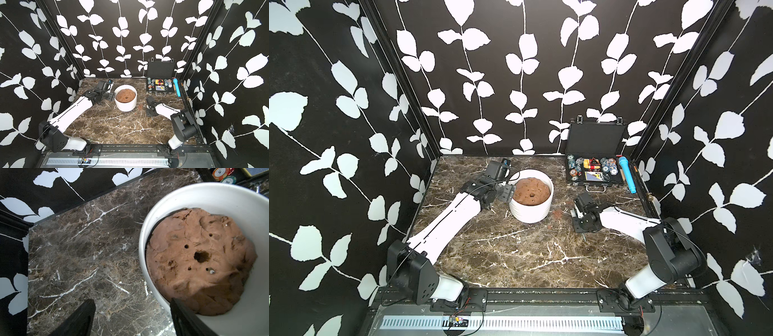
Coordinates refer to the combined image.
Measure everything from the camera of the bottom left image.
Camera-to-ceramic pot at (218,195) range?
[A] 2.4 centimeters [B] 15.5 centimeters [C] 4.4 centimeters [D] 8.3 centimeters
[B]
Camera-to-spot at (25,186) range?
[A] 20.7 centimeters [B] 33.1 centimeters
[B]
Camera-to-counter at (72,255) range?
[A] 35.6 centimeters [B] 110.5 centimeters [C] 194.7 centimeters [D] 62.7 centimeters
[A]
